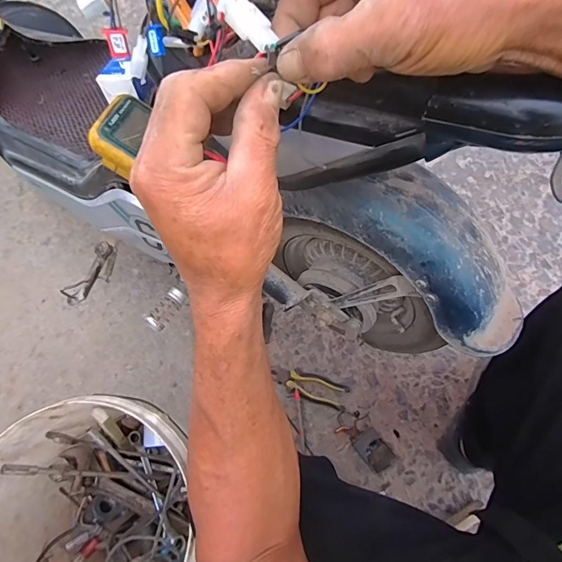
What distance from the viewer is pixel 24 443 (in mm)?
585

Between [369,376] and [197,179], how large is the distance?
79.0 centimetres

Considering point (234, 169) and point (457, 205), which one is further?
point (457, 205)

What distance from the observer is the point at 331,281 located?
21.34 inches

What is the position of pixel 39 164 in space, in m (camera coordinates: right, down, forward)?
(-0.433, -0.209, 0.715)

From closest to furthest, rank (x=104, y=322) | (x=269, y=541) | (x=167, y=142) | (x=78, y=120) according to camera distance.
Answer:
1. (x=167, y=142)
2. (x=269, y=541)
3. (x=78, y=120)
4. (x=104, y=322)

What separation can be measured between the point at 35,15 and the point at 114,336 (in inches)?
26.20

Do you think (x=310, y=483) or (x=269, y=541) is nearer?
(x=269, y=541)

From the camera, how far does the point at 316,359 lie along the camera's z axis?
91.0 centimetres

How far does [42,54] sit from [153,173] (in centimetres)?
77.2

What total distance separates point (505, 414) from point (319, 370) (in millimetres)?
412

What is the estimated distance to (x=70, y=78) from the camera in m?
0.743

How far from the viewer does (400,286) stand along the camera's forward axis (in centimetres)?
48.6

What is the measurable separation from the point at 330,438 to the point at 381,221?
59.1 cm

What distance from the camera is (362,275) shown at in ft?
1.817

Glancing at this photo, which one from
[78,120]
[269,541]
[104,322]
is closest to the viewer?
[269,541]

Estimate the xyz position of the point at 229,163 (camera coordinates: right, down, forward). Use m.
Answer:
(-0.026, -0.059, 0.199)

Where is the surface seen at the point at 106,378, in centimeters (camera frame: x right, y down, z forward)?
(-40.5, 22.6, 92.3)

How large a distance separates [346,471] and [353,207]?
62.8 cm

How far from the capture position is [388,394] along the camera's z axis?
0.886 meters

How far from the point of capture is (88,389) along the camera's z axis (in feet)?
3.011

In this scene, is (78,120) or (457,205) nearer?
(457,205)

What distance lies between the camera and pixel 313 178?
0.356m
